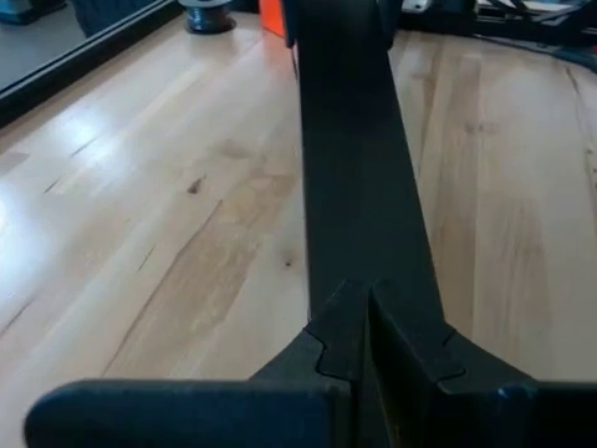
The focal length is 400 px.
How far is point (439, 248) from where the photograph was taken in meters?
0.253

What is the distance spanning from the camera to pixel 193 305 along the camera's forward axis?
0.231 meters

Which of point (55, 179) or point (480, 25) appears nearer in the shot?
point (55, 179)

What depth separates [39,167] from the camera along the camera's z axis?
329 mm

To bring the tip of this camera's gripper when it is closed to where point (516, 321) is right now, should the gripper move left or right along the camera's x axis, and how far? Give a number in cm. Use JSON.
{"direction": "right", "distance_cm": 10.3}

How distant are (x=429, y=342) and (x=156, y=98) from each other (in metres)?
0.398

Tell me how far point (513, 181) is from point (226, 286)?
0.225m

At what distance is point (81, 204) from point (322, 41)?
0.664ft

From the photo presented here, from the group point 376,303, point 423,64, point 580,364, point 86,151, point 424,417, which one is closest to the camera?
point 424,417

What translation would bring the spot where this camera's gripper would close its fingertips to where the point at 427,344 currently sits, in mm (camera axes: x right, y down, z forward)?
(5, 0, -41)

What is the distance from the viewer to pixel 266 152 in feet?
1.091

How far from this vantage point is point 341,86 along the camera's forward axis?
201 millimetres

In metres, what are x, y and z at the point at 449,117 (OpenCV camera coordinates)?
(0.140, -0.099, 0.365)

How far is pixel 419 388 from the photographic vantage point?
0.203 feet

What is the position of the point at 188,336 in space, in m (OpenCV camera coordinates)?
(-0.058, 0.060, 0.217)

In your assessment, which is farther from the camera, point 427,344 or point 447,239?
point 447,239

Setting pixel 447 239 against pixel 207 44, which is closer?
pixel 447 239

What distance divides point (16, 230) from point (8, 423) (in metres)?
0.135

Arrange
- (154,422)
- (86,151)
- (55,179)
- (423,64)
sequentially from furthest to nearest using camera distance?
1. (423,64)
2. (86,151)
3. (55,179)
4. (154,422)

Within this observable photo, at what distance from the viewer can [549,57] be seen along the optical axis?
45.6cm

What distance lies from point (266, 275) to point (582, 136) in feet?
1.003

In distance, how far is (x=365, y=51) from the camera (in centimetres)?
21.5

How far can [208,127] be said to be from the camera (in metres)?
0.363

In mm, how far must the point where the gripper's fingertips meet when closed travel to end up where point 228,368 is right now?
120

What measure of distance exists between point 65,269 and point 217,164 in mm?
128

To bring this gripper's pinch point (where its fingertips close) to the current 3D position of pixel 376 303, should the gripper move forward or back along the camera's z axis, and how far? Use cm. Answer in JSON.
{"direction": "back", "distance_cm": 2.0}

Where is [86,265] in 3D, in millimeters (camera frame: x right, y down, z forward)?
(-129, 26, 254)
